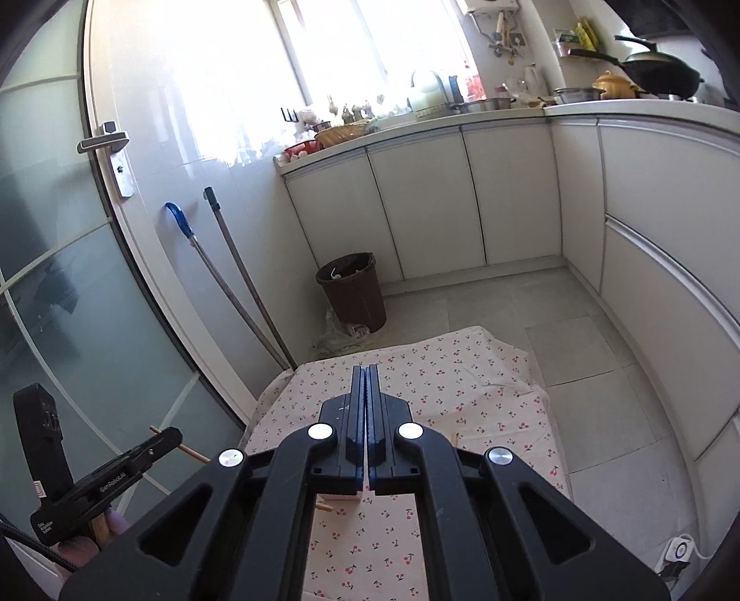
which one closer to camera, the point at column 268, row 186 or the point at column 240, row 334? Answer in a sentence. The point at column 240, row 334 is nearer the lens.
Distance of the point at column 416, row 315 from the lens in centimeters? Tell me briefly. Somewhere near 125 cm.
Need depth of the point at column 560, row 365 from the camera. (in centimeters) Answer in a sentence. It's about 75 cm away.
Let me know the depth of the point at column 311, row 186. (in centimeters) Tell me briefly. 118 cm.
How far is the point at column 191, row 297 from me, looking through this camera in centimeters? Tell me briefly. Maybe 64 cm.
